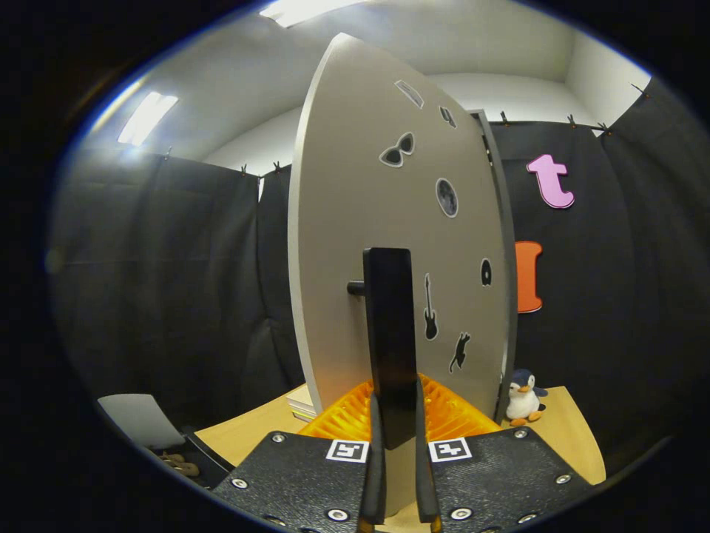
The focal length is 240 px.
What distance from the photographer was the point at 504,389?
320 millimetres

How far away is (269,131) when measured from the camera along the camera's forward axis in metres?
1.85

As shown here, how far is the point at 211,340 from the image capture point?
94.1 cm

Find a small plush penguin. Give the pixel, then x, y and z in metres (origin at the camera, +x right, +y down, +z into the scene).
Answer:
[524,398], at (0.450, 0.422, 0.447)

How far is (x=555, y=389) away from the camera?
51.3 centimetres

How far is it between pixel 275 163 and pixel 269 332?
1.14m

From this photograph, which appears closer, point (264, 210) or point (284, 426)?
point (284, 426)

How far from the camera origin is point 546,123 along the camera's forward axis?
2.021 feet

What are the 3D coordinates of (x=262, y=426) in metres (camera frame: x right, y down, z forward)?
(-0.337, 0.582, 0.584)

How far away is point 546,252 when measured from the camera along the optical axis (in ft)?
2.23

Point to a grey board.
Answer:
[140, 420]

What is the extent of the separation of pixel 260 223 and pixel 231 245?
240 mm

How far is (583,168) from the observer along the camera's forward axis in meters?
0.56

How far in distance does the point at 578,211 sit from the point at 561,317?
48.2 cm

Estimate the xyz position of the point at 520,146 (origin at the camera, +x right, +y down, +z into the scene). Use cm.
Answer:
(64.0, -58.0, 70.0)

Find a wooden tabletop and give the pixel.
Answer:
[566,429]

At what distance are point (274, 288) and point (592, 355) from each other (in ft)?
4.91

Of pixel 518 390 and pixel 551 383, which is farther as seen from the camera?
pixel 551 383

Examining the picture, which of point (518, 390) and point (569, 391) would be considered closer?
point (518, 390)

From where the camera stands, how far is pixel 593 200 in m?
0.55
